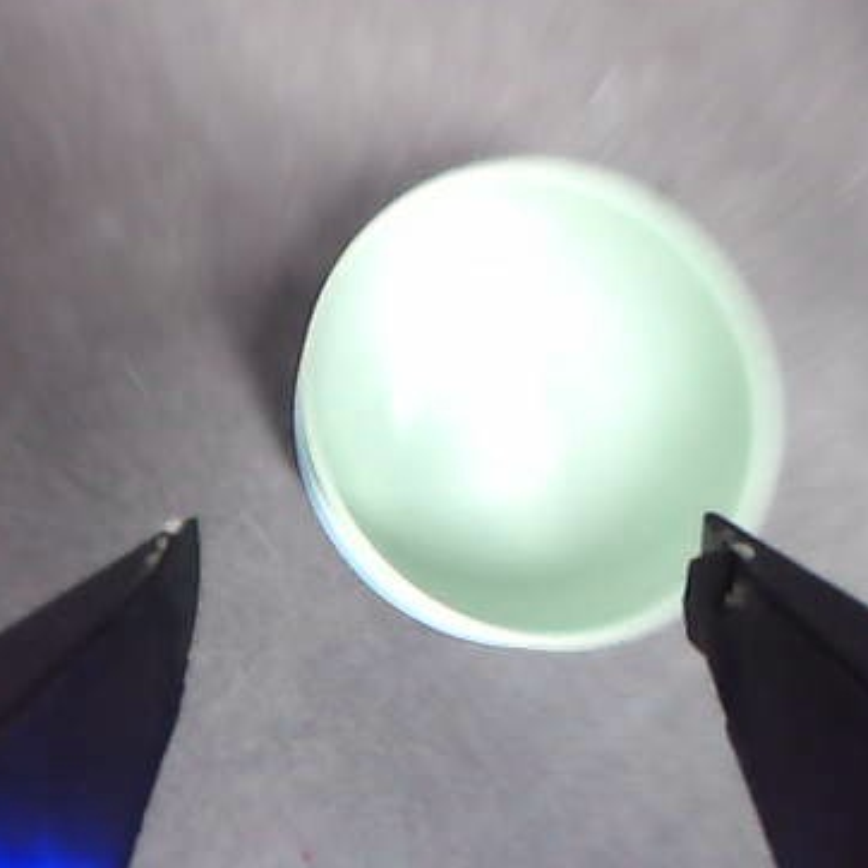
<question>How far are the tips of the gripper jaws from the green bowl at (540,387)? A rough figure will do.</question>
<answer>roughly 251mm</answer>
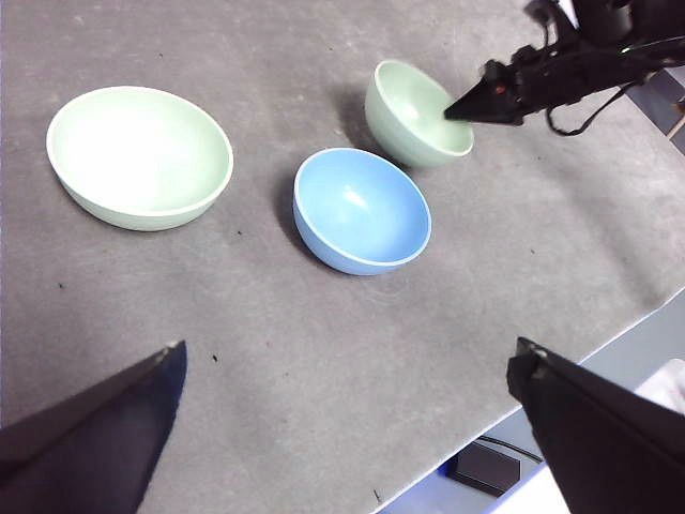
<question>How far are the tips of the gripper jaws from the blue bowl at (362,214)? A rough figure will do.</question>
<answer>roughly 377mm</answer>
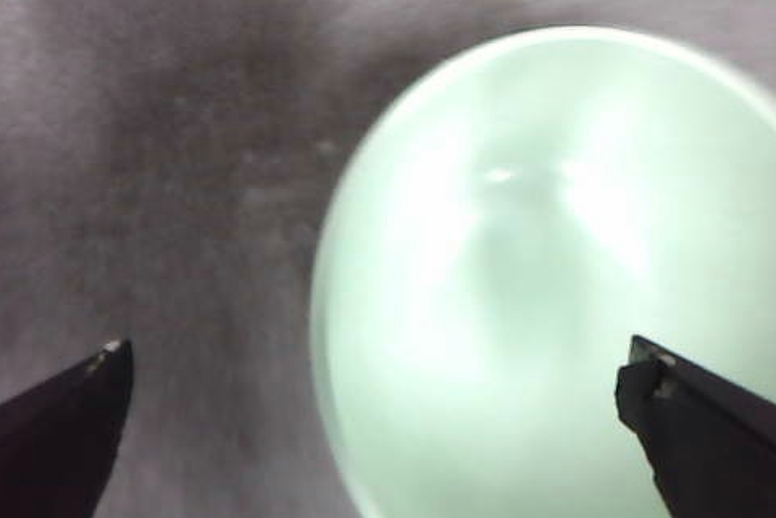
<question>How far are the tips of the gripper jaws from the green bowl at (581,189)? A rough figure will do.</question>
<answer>roughly 104mm</answer>
